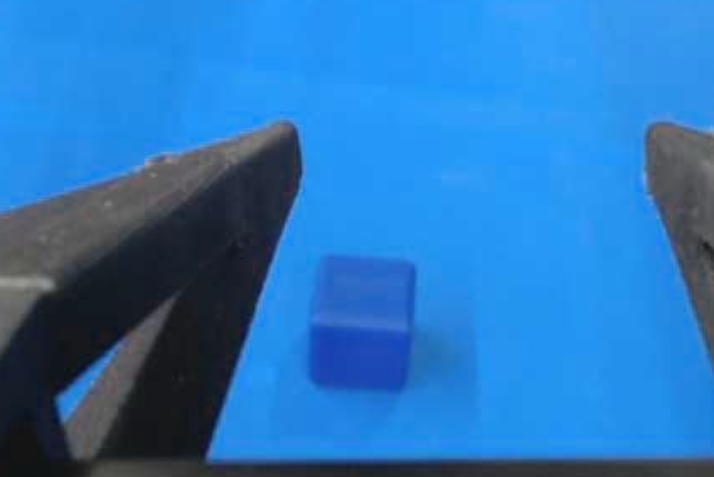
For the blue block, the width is 3.8 cm.
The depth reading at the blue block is 42.5 cm.
